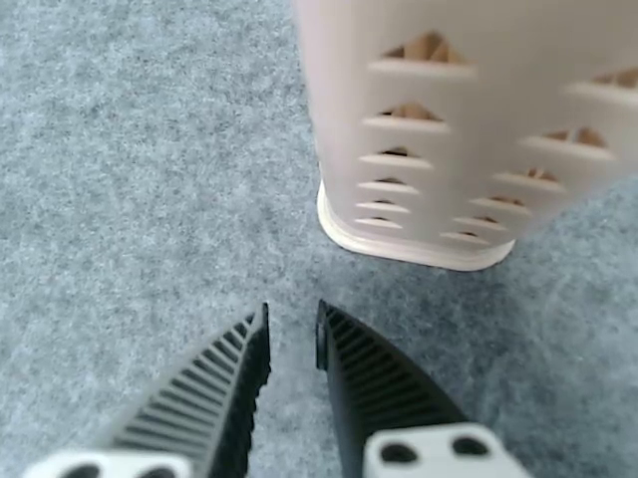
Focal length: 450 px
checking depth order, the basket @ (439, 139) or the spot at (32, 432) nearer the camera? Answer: The basket @ (439, 139).
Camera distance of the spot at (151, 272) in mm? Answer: About 150 millimetres.
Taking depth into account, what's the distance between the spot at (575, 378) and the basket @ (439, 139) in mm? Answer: About 107 millimetres.
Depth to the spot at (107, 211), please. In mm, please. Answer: About 155 millimetres.
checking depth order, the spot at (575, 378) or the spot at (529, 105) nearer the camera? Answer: The spot at (529, 105).
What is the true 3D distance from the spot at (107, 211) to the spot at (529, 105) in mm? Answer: About 136 millimetres.
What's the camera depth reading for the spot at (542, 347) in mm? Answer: About 143 millimetres.
